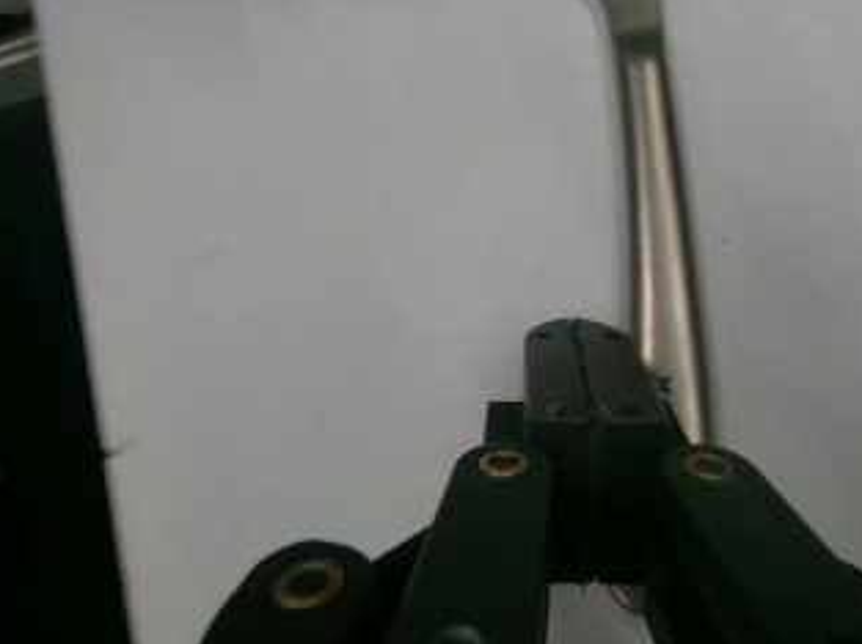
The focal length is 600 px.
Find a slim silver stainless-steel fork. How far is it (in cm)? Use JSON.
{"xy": [667, 320], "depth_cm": 10.4}
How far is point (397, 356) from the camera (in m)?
0.12
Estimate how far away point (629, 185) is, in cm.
12.4
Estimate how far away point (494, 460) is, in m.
0.07
